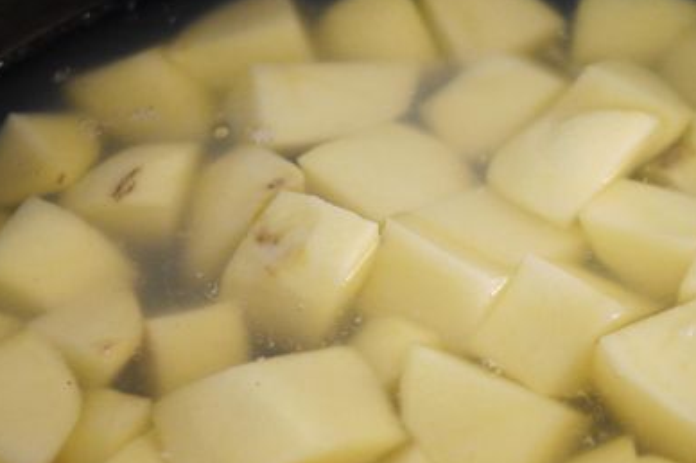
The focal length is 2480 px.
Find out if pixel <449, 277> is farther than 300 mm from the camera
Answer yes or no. Yes.
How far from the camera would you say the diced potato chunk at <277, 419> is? Approx. 457 mm.
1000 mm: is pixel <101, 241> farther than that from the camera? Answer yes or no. No.
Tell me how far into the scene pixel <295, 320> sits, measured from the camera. Approx. 484 mm.
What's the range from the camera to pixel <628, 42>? Approx. 540 mm.
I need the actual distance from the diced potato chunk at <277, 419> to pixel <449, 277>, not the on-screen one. Approx. 48 mm.
